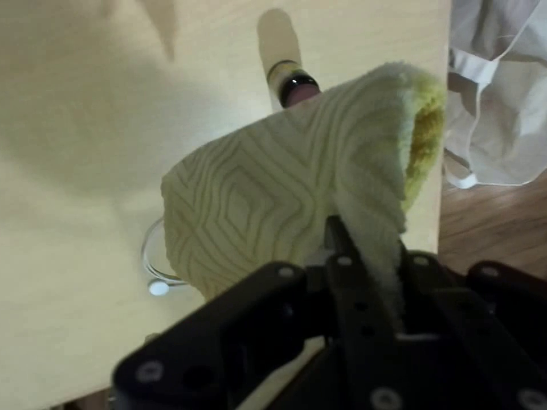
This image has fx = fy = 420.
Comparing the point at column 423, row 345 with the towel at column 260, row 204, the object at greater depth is the towel at column 260, row 204.
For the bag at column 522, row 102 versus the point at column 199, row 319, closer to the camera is the point at column 199, row 319.
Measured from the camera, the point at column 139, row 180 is 54.0 cm away.
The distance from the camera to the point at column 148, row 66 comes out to 46.9 cm.
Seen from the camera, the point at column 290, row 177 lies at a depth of 17.7 cm.
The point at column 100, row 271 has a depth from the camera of 60.2 cm.
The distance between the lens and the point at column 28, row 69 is 44.3 cm.
